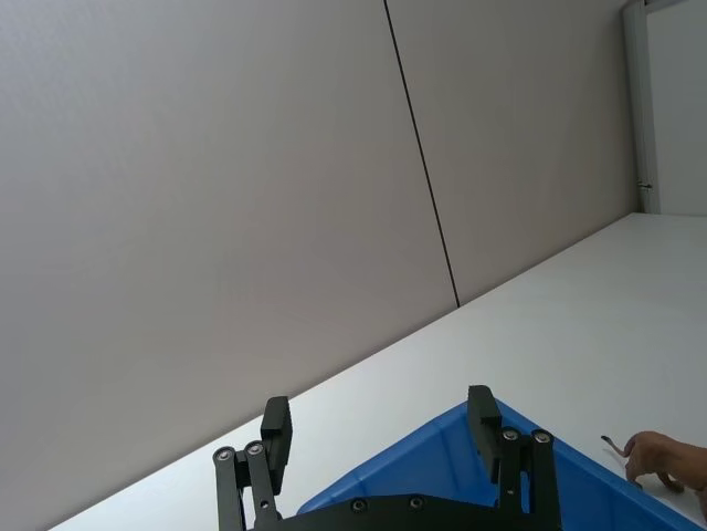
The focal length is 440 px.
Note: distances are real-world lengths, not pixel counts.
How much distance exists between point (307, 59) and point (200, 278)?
279 millimetres

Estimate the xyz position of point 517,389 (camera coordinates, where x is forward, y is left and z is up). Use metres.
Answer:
(0.448, -0.167, -0.135)

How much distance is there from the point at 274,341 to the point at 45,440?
0.808 feet

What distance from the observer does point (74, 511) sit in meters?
0.452

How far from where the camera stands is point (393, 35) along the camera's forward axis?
54.7 cm

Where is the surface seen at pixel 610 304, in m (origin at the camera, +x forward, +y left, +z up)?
(0.546, -0.322, -0.058)

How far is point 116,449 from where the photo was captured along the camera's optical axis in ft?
1.510

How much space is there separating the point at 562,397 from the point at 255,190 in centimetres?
38.8

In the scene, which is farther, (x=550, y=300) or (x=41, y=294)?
(x=550, y=300)

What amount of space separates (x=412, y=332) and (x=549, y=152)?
0.362m

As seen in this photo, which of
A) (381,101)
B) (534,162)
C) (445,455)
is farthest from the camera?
(534,162)

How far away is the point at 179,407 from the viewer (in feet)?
1.593

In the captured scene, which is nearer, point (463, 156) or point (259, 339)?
point (259, 339)

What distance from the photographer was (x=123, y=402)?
458 millimetres

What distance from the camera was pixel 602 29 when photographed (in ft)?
2.285

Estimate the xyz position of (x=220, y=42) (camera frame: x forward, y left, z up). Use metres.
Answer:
(0.459, 0.144, 0.230)

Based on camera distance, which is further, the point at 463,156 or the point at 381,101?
the point at 463,156

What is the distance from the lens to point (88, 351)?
1.432ft

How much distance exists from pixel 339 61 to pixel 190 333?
0.361m

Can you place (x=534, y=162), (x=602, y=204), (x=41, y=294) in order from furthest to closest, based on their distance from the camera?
(x=602, y=204) > (x=534, y=162) > (x=41, y=294)

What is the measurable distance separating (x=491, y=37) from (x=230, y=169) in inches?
16.18

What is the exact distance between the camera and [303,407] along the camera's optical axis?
516mm

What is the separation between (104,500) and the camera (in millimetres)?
454
